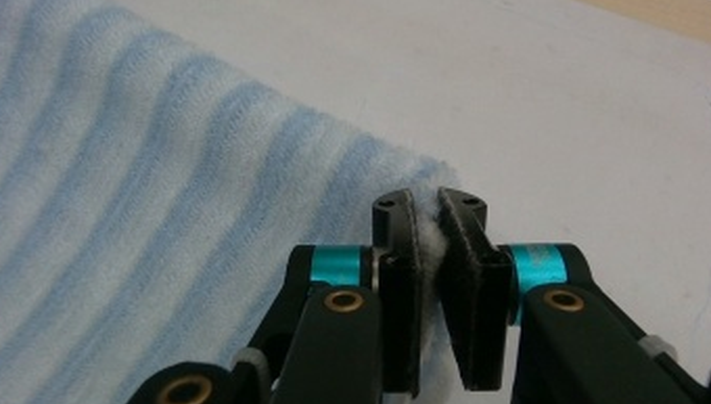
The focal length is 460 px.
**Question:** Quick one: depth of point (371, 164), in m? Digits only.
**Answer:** 0.111

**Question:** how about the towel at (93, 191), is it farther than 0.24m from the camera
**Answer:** No.

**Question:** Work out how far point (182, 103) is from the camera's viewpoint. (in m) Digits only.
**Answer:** 0.137

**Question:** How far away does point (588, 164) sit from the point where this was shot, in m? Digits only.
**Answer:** 0.160

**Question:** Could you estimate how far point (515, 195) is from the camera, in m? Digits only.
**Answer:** 0.155

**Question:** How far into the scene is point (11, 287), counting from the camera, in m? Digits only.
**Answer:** 0.139

